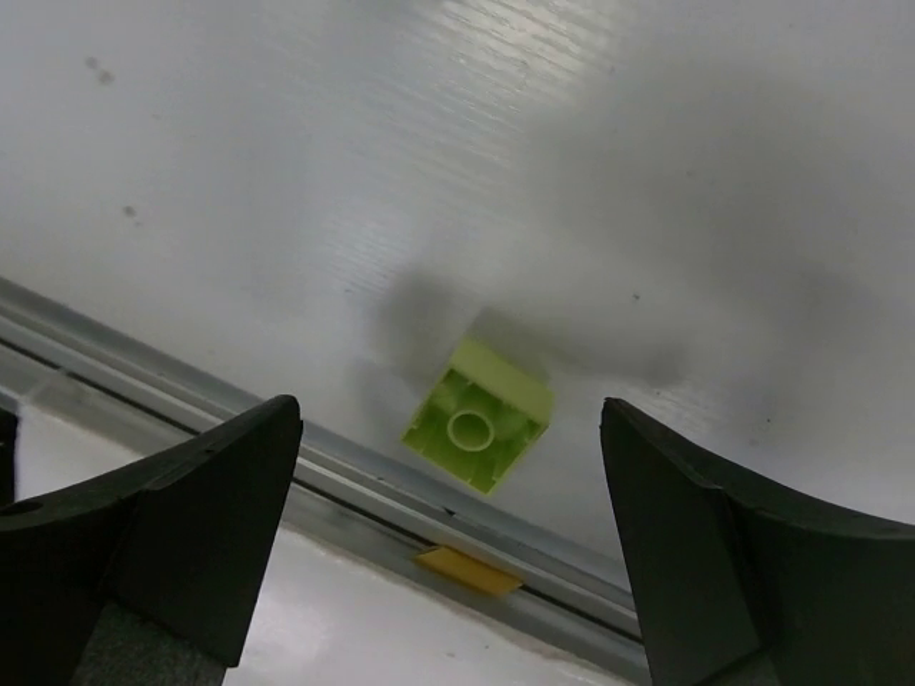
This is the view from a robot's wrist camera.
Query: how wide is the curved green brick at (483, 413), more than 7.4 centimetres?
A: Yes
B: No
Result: B
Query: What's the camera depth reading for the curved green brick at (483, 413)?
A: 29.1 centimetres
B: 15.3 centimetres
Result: B
